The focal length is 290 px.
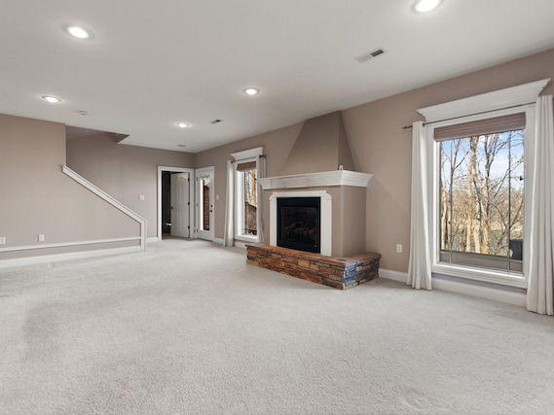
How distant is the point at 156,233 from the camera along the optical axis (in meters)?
7.75

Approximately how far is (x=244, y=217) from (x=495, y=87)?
5.25 metres

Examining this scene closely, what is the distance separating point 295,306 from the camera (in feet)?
9.84

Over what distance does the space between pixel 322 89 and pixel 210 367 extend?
133 inches

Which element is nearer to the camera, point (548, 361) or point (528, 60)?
point (548, 361)

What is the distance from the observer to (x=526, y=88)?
2.92m

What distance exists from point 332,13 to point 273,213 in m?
3.26

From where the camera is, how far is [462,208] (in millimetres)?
3748

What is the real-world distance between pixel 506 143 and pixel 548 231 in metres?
1.11

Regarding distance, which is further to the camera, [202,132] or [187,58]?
[202,132]

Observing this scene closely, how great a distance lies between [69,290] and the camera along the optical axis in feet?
11.4

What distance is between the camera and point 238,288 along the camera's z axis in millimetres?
3604

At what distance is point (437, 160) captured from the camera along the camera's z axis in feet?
12.1

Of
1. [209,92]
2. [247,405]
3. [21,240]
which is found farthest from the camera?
[21,240]

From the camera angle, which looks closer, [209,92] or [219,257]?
[209,92]

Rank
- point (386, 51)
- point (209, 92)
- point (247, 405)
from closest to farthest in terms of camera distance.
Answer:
point (247, 405) → point (386, 51) → point (209, 92)

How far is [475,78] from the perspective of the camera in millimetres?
3283

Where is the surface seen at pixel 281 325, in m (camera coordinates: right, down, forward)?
(0.04, 1.05, 2.54)

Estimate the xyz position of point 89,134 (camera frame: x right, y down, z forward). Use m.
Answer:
(-4.43, -1.72, 6.66)

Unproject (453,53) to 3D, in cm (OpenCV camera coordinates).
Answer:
(177, -155, 291)

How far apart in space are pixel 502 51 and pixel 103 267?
19.6 feet

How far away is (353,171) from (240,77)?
6.77 ft

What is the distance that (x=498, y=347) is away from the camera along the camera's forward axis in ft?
7.16
